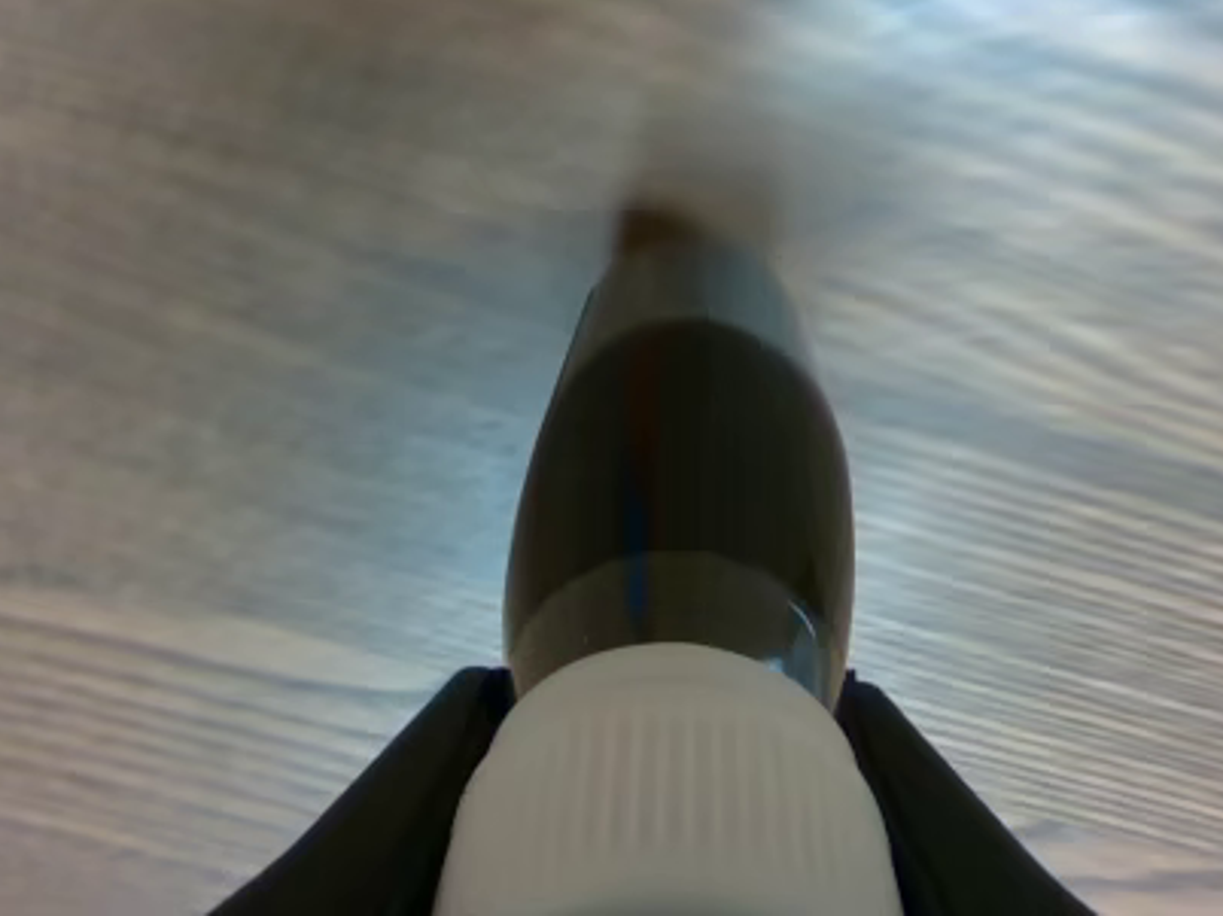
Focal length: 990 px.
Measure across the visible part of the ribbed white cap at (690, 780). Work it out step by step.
True size ≈ 2.8 cm
Endpoints: (473, 780), (862, 780)
Size in pixels = 862 - 473 = 389 px
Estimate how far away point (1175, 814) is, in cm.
21.1
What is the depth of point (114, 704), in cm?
21.5
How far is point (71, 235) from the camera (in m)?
0.168
